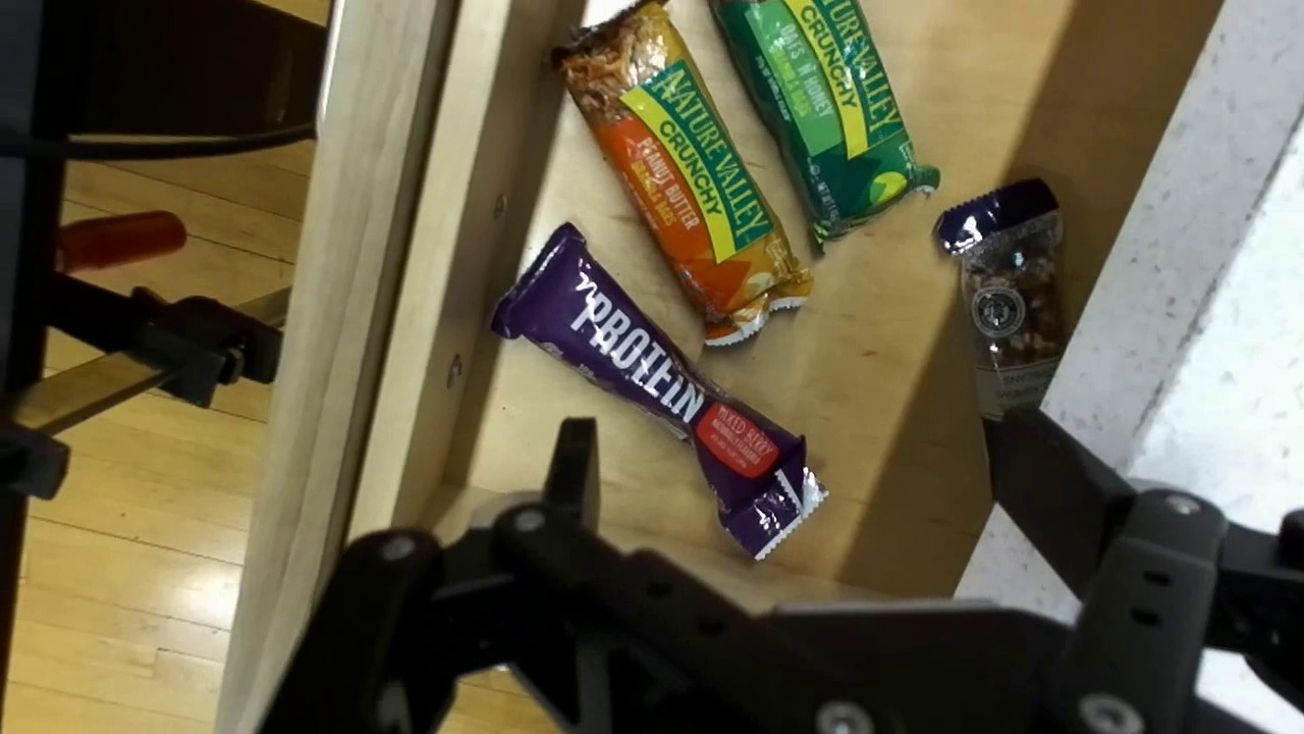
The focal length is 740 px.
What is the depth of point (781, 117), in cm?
25.8
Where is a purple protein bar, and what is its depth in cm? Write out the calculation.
Position in the image: (652, 383)
Opposite edges: (526, 271), (800, 524)
Apparent span = √((800 - 526)² + (524 - 271)²) = 373 px
Physical span ≈ 14.6 cm
Distance = focal length × physical span / apparent span = 740 × 14.6 / 373 = 29.0 cm
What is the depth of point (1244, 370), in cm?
14.8
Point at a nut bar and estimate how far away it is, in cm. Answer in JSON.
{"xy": [1014, 296], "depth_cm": 29.5}
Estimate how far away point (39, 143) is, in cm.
19.6
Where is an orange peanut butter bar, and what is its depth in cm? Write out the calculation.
Position in the image: (693, 194)
Opposite edges: (632, 200), (733, 147)
Apparent span = √((733 - 632)² + (200 - 147)²) = 114 px
Physical span ≈ 4.0 cm
Distance = focal length × physical span / apparent span = 740 × 4.0 / 114 = 26.0 cm
